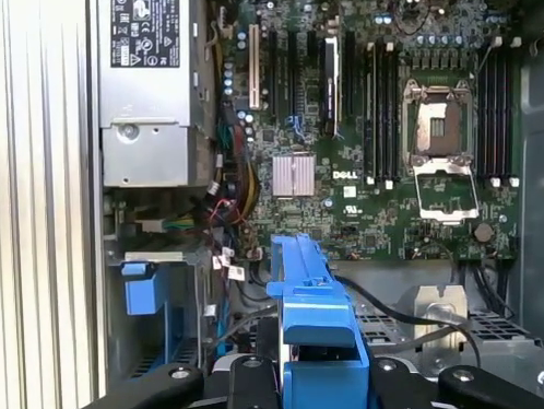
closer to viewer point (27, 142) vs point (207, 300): point (207, 300)
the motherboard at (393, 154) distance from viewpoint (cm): 46.4
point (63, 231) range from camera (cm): 49.8
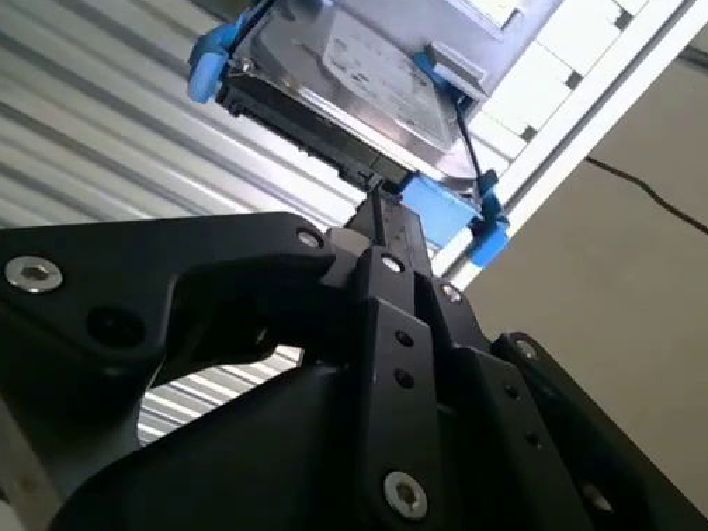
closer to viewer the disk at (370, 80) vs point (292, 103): point (292, 103)
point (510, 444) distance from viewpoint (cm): 8.2
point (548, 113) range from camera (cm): 33.0
